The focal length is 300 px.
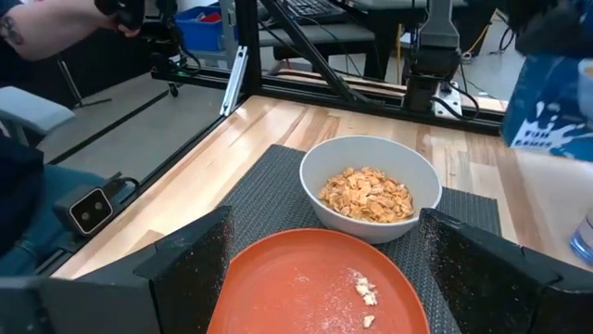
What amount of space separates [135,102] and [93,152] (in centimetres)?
82.0

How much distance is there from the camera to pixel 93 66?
2.682m

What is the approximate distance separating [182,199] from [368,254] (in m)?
0.265

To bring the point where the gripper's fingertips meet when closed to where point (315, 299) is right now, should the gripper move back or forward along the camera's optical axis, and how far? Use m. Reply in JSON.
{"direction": "forward", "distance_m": 0.193}

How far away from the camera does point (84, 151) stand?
203.9 cm

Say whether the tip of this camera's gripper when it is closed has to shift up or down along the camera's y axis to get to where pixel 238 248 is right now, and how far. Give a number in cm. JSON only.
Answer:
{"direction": "down", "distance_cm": 7.5}

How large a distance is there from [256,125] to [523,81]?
1.410 feet

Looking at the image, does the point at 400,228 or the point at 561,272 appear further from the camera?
the point at 400,228

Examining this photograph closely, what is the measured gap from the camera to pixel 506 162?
509mm

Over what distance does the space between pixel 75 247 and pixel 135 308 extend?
1.262 feet

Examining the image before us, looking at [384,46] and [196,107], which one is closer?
[384,46]

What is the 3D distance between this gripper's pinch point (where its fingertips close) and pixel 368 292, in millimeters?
229

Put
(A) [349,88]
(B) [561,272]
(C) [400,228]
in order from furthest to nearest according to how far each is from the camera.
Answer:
(A) [349,88]
(C) [400,228]
(B) [561,272]

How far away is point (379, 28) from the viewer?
3.054 ft

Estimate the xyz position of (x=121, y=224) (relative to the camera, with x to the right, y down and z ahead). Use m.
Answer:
(-0.232, 0.070, 0.387)

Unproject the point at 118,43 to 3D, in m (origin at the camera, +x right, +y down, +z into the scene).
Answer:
(-1.738, -1.202, 2.835)

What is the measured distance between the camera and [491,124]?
1.900 feet

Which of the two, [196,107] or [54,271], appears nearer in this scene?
[54,271]

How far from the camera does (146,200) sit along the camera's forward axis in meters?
0.423

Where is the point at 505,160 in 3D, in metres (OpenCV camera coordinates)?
(0.352, -0.015, 0.514)

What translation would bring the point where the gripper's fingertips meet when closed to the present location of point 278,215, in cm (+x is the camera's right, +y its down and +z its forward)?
(-4.0, 4.3, 29.4)

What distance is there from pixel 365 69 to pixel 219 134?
628mm

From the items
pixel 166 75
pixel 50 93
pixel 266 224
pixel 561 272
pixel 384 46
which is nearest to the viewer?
pixel 561 272

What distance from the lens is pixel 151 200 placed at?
16.64 inches

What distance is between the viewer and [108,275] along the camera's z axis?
6.0cm

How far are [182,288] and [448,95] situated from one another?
2.265 ft

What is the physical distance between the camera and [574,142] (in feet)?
1.057
